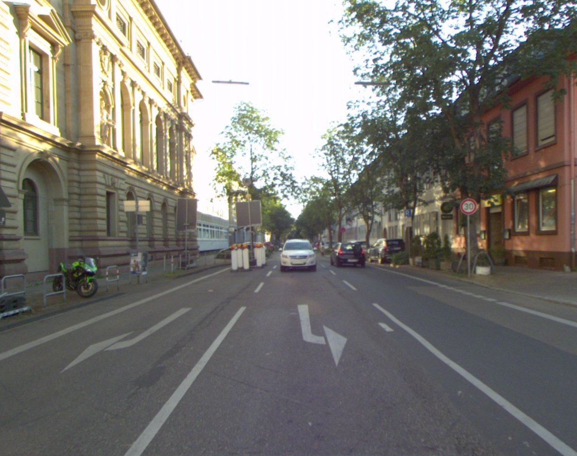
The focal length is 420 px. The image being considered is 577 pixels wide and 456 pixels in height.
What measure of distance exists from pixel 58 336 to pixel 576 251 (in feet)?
56.5

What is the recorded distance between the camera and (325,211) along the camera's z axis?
53.2 m

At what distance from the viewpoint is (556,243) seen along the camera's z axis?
1659cm

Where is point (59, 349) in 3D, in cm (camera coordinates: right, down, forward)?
(-375, 199, 683)

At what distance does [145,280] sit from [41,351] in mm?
12094

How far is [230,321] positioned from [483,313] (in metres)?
5.57

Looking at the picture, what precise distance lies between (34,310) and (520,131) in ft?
66.5

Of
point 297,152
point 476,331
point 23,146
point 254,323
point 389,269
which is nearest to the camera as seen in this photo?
point 476,331

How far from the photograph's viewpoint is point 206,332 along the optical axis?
25.6ft

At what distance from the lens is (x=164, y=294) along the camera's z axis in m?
14.3

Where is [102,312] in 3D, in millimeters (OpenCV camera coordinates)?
(-4721, 2155, 10632)

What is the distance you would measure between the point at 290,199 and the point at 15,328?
103 feet

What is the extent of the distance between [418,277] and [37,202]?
53.3ft

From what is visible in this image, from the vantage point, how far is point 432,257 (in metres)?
20.2

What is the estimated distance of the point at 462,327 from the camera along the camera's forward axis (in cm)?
783

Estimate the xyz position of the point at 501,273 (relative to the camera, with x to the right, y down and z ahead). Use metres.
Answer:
(8.90, 1.91, 17.50)

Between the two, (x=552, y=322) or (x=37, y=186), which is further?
(x=37, y=186)

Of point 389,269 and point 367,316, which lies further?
point 389,269

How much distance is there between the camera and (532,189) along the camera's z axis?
58.5 ft

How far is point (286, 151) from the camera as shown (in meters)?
37.2

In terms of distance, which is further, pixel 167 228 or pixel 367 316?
pixel 167 228

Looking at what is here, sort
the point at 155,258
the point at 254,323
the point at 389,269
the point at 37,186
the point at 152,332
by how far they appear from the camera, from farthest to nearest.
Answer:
1. the point at 155,258
2. the point at 389,269
3. the point at 37,186
4. the point at 254,323
5. the point at 152,332

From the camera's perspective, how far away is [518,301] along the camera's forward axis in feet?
35.8
